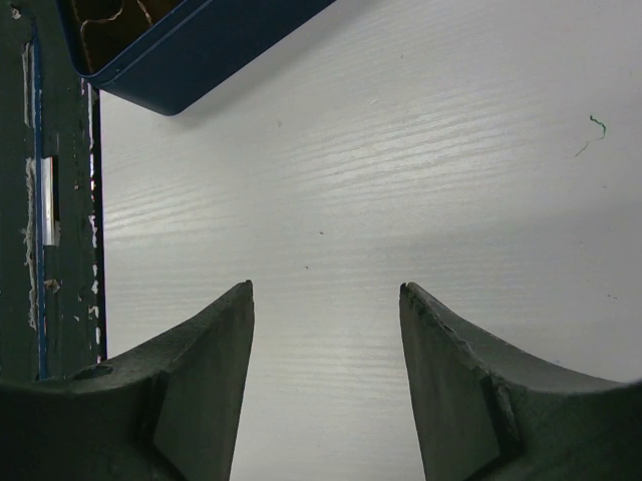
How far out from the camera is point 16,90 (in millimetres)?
360

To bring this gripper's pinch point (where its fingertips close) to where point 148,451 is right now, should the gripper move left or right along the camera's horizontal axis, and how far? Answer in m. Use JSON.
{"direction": "left", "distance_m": 0.027}

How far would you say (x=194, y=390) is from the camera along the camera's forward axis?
8.4cm

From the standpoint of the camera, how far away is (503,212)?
195 mm

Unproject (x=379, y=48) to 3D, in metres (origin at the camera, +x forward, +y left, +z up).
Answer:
(0.227, -0.031, 0.101)

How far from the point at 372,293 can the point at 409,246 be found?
0.031m

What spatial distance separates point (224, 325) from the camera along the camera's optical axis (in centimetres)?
10.7

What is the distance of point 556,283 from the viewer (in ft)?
0.603

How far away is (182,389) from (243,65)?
22.9 cm

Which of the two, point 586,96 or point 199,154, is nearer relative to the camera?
point 586,96

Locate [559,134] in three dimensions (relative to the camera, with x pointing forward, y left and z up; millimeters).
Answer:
(187, -104, 46)

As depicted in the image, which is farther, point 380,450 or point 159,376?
point 380,450

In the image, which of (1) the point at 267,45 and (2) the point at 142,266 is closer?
(1) the point at 267,45

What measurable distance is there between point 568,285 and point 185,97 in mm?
237

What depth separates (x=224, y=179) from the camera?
0.872 ft

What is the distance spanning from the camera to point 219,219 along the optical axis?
0.871ft

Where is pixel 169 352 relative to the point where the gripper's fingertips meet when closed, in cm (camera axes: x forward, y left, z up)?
(-6.3, 3.2, -0.5)

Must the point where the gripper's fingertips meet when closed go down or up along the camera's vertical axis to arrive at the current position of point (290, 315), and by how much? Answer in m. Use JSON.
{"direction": "down", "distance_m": 0.024}

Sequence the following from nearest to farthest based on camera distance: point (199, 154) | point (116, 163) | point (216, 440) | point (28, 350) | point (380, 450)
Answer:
point (216, 440) < point (380, 450) < point (199, 154) < point (116, 163) < point (28, 350)

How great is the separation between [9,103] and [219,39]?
241 mm

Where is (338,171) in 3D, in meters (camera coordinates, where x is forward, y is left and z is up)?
(0.233, -0.010, 0.037)

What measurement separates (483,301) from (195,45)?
19.7 centimetres

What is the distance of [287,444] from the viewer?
23.6cm

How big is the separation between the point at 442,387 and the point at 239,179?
0.197 metres

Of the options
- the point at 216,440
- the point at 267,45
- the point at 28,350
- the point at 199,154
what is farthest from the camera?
the point at 28,350

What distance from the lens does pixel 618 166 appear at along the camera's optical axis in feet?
0.579

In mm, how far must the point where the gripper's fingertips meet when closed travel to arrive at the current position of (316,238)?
88
